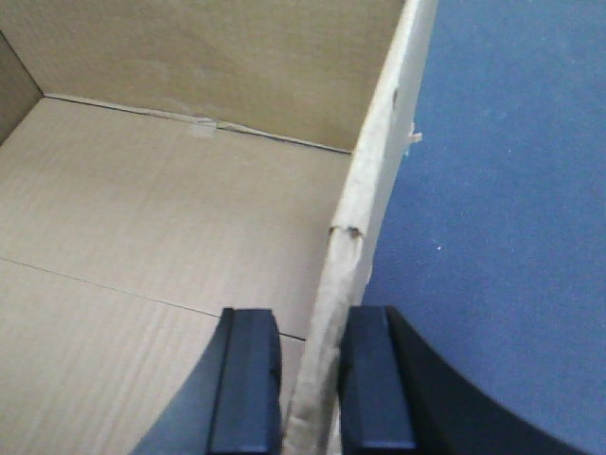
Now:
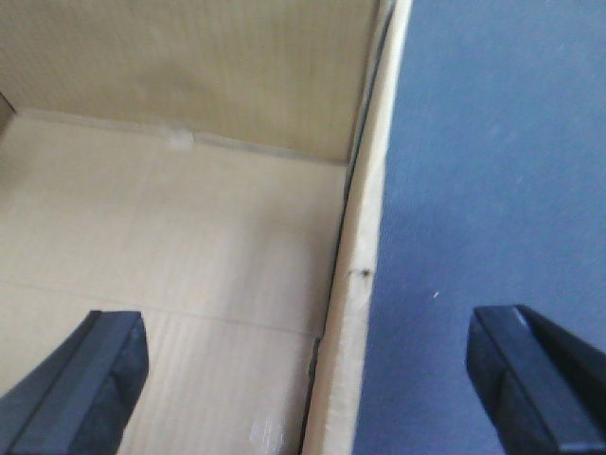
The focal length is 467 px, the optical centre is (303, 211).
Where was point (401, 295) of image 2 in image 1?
[439, 253]
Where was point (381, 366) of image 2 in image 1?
[422, 318]
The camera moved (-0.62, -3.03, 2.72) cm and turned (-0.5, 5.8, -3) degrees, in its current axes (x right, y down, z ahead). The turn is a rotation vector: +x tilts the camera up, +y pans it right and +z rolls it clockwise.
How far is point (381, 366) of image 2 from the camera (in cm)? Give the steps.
Match in image 1: (422, 318)
Lens distortion: small
With the camera's turn undone = (422, 318) rotated by (0.5, -5.8, 3) degrees = (367, 316)
Disparity in y = 316 - 366 = -50 px
Pixels from centre = 316 - 211 = 105 px
Depth = (focal length * move down - pixels from centre * move ahead) / disparity = (467 * (-3.03) - 105 * 2.72) / (-50) = (-1415.01 - 285.6) / (-50) = -1700.61 / (-50) = 34.0 cm
